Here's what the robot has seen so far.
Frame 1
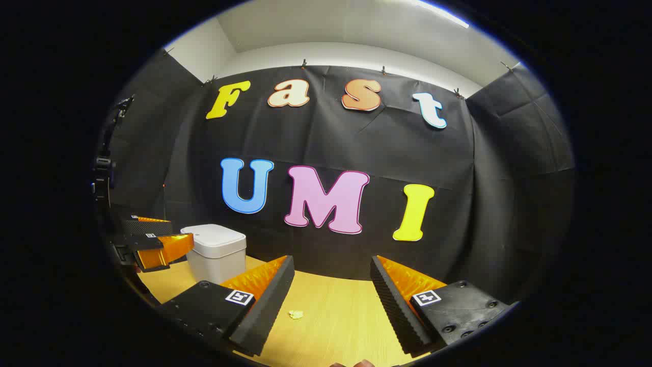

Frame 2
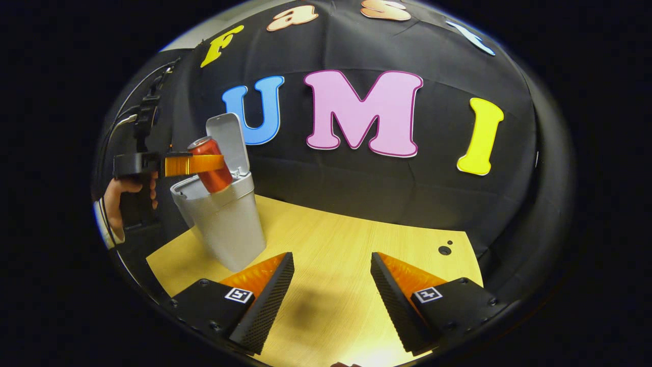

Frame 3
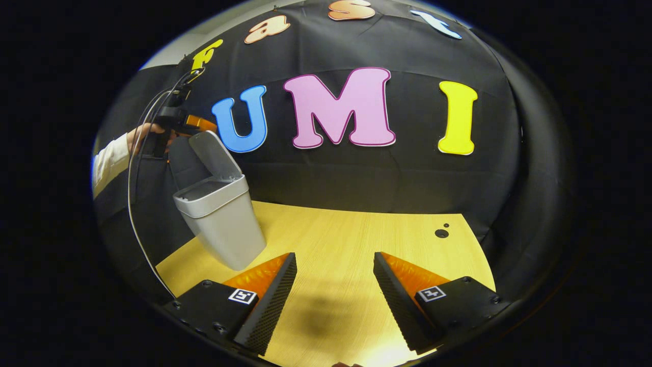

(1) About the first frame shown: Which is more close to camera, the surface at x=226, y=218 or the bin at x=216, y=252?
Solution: the bin at x=216, y=252
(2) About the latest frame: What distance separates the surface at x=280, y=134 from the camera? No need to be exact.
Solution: 570 mm
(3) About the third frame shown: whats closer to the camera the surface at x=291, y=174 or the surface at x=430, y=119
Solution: the surface at x=430, y=119
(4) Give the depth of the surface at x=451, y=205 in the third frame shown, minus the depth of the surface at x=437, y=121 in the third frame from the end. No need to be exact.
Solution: -131 mm
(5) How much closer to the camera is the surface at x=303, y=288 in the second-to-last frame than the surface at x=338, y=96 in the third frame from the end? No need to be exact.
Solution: 390 mm
